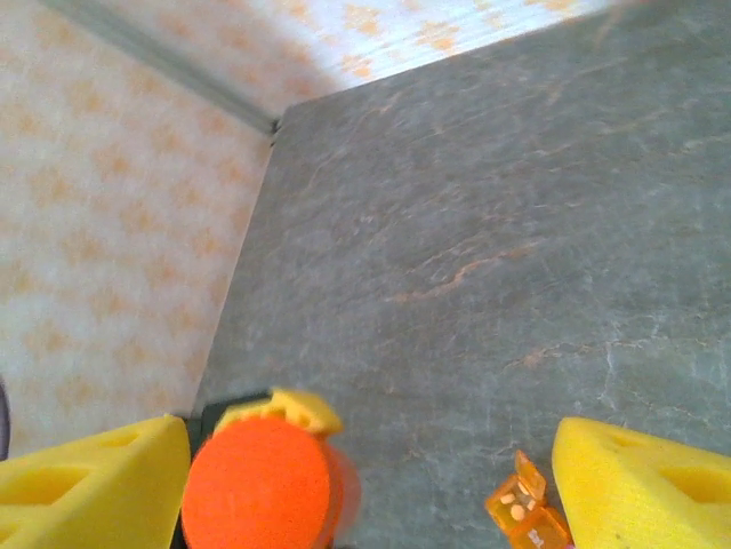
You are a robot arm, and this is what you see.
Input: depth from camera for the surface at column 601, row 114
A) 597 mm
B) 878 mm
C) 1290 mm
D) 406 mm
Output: D
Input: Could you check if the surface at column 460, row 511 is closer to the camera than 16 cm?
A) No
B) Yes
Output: A
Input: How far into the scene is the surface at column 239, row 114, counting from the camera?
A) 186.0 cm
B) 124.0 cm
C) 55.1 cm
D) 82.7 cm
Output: D
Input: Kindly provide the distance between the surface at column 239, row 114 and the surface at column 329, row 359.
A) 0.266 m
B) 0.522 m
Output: B
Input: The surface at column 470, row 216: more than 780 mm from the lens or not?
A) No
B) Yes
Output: A
